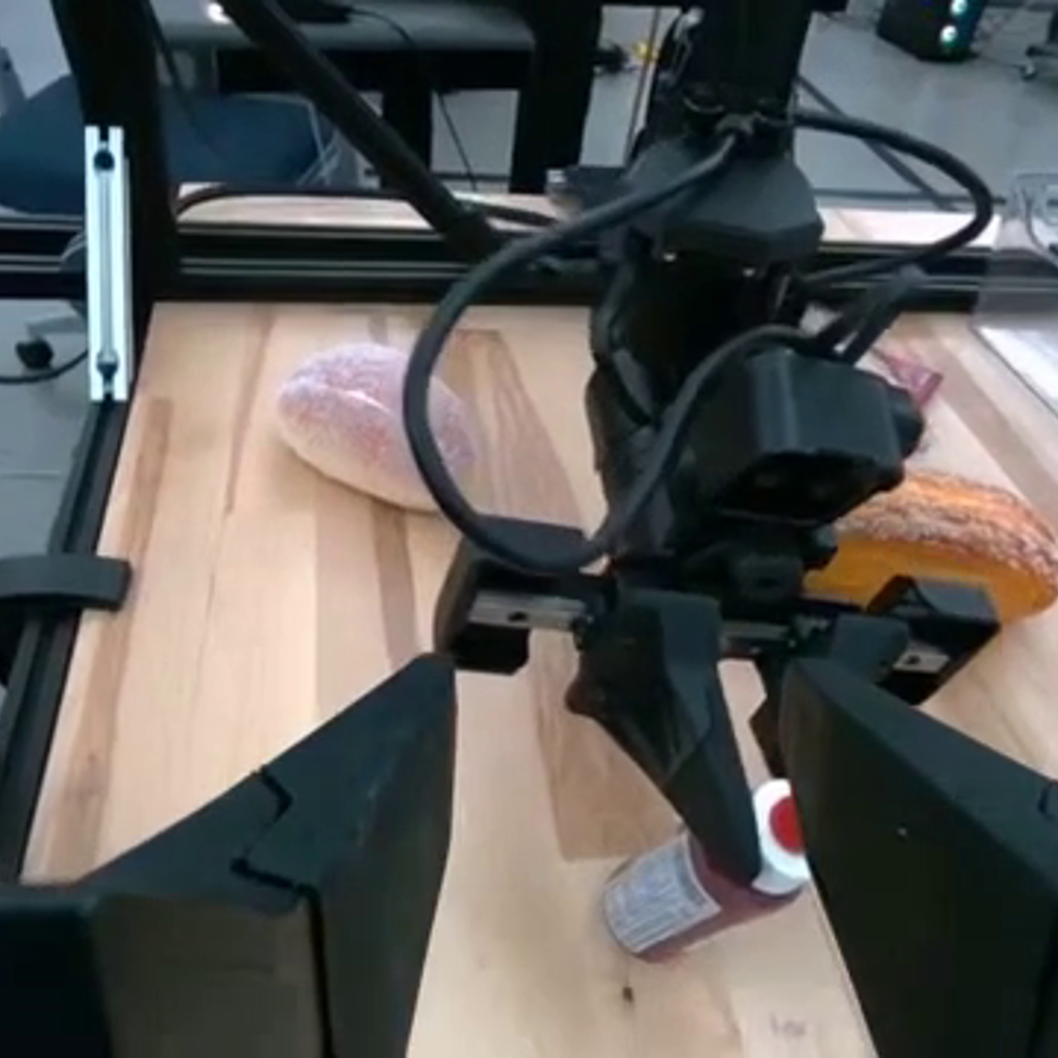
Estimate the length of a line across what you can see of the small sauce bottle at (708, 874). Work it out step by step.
Actual span ≈ 2.9 cm
Opposite edges: (684, 833), (737, 924)
Span in pixels = √((737 − 684)² + (924 − 833)²) = 105 px
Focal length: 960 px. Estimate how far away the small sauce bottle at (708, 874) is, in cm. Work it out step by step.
Depth = focal length × actual span / span in pixels = 960 × 2.9 / 105 = 26.5 cm
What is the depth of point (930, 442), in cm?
57.9
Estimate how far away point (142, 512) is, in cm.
45.8
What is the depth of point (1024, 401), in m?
0.63
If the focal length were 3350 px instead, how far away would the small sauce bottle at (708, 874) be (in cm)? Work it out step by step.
Depth = focal length × actual span / span in pixels = 3350 × 2.9 / 105 = 92.5 cm
